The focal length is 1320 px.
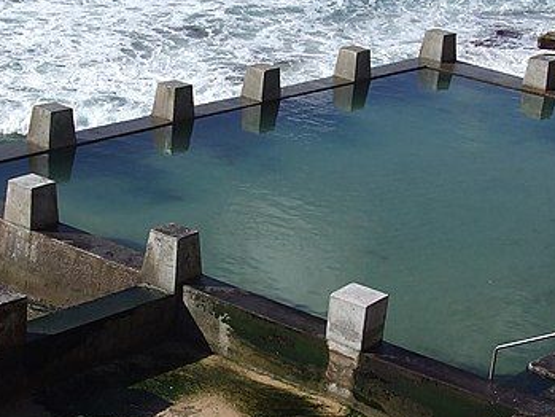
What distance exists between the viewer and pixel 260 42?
2926 cm

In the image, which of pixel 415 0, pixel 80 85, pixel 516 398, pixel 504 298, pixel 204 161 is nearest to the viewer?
pixel 516 398

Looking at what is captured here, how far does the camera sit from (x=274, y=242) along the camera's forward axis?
16.4 metres

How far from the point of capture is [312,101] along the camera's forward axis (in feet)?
73.2

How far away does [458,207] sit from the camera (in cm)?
1787

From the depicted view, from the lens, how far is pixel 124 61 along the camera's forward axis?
2713 cm

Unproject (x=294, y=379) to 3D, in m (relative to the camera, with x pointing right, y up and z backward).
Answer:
(0.19, -1.82, -14.02)

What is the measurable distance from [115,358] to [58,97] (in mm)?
11383

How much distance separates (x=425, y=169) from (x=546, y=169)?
1879 millimetres

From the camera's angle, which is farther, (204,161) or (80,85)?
(80,85)

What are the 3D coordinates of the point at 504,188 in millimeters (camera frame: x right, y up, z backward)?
(3181, 272, -18730)

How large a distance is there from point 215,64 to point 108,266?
41.8ft

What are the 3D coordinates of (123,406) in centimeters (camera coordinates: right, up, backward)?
(-158, -203, -1344)

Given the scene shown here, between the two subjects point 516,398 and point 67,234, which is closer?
point 516,398

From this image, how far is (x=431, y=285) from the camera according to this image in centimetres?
1559

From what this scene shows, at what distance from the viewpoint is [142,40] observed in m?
28.6

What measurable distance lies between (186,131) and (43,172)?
9.31 feet

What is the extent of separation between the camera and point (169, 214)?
55.9 ft

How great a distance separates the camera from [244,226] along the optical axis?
55.1ft

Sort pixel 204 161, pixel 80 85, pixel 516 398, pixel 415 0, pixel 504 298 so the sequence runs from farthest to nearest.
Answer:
pixel 415 0 → pixel 80 85 → pixel 204 161 → pixel 504 298 → pixel 516 398

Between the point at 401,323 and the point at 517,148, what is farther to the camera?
the point at 517,148

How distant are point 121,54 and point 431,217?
11.8 metres

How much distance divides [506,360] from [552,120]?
906cm
